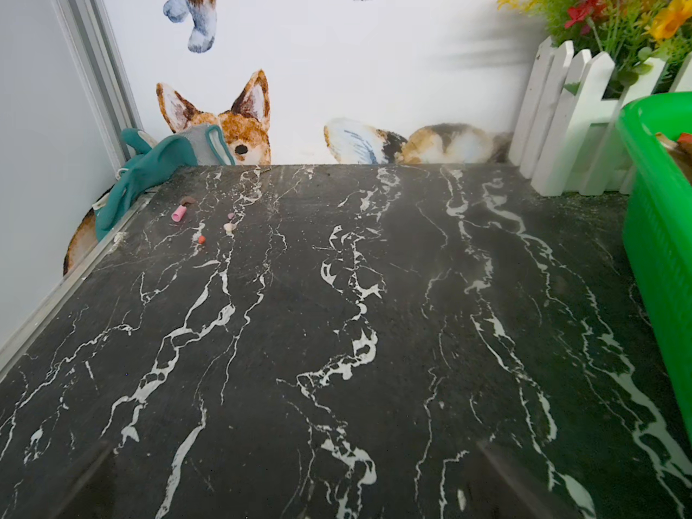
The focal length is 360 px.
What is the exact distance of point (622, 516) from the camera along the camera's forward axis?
183mm

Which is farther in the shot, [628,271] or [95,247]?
[95,247]

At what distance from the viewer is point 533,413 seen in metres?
0.22

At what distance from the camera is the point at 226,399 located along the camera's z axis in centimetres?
21.8

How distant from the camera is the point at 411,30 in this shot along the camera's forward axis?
39.9 cm

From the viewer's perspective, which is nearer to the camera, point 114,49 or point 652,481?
point 652,481

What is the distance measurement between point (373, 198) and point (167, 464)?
29.3cm

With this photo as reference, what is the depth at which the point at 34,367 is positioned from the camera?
0.23 meters

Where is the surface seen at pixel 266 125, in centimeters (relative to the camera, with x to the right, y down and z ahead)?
(-10.5, -16.2, 46.0)

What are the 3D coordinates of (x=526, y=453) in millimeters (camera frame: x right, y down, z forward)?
(91, 93, 202)

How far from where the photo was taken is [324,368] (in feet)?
0.77

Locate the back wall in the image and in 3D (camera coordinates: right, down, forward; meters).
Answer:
[351, 79], at (0.004, -0.197, 0.427)

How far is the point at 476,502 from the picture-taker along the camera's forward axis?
10.1cm

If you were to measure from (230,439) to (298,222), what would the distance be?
0.688ft

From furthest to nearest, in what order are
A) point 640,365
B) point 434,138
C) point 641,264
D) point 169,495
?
point 434,138, point 641,264, point 640,365, point 169,495

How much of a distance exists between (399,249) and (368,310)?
75 mm

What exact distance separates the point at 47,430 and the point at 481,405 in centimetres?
25.7

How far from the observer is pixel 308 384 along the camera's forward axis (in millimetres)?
227
